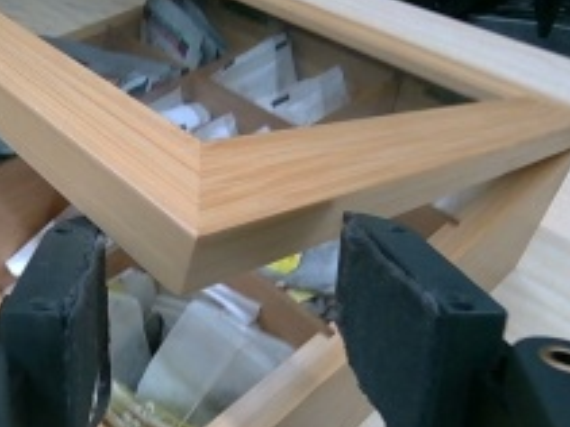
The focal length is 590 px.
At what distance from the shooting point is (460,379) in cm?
7.4

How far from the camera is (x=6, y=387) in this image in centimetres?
5.6

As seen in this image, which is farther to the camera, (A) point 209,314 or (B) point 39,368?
(A) point 209,314

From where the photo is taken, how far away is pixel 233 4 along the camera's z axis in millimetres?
341

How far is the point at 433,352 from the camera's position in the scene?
73mm

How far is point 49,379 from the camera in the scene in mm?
64

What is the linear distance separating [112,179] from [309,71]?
24.8 cm

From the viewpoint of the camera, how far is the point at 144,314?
20.5 centimetres

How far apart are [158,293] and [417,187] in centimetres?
10.5

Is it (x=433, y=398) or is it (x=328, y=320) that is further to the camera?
(x=328, y=320)

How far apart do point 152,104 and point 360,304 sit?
202mm

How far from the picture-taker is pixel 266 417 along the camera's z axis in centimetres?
15.6

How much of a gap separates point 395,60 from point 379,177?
0.614 feet

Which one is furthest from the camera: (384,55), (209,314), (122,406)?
(384,55)

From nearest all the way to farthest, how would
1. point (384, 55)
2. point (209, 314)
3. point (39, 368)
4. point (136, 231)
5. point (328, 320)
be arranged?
point (39, 368), point (136, 231), point (209, 314), point (328, 320), point (384, 55)

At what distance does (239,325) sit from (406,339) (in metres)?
0.120

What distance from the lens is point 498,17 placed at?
2.005m

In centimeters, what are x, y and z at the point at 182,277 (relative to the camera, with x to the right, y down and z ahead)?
(-1.5, 0.9, 8.3)

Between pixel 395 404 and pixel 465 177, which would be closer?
pixel 395 404

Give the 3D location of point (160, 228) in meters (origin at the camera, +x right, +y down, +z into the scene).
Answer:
(-0.018, 0.002, 0.081)

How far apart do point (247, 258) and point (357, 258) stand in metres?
0.017

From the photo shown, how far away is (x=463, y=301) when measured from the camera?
0.074 m

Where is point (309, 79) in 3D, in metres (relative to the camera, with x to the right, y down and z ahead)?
(0.011, -0.067, 0.301)
